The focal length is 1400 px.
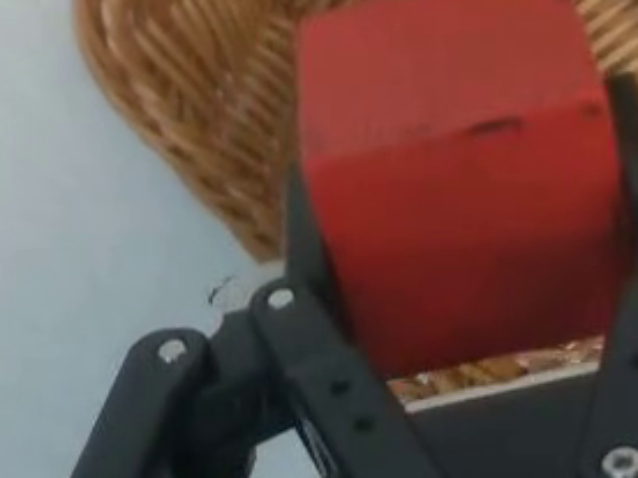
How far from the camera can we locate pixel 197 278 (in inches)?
17.74

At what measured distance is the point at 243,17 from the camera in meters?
0.362

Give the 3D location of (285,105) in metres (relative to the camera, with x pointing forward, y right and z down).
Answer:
(0.368, -0.009, -0.035)

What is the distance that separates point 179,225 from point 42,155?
46mm

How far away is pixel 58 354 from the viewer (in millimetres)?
479

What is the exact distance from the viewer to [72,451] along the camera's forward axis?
509 mm

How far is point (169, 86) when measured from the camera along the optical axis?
340mm

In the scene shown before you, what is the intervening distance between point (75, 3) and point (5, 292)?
0.165 metres

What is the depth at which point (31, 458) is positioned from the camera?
1.684 feet

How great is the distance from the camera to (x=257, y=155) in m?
0.357

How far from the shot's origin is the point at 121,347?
0.473 metres

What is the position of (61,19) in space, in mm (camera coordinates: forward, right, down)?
(398, -72, -61)

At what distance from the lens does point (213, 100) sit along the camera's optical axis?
13.78 inches

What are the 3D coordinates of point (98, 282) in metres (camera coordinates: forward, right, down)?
(0.456, -0.072, 0.014)
